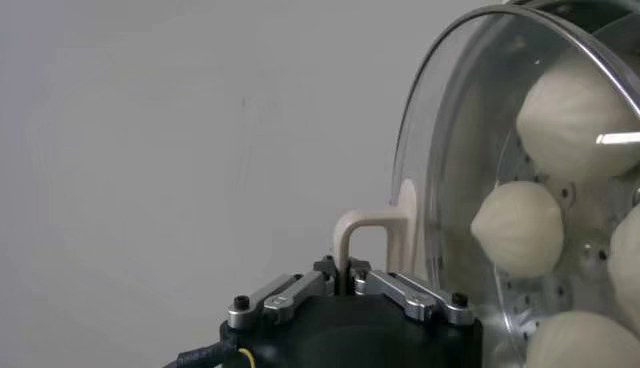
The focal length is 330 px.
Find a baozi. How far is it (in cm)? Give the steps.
Location: (518, 229)
Edges: (491, 261), (554, 198)
Span in the image = √((554 − 491)² + (261 − 198)²) = 89 px
Physical span ≈ 7.0 cm
Distance from the camera = focal length × physical span / span in the image = 330 × 7.0 / 89 = 26.0 cm
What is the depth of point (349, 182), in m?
0.511
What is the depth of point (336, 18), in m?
0.489
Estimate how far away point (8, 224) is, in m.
0.532
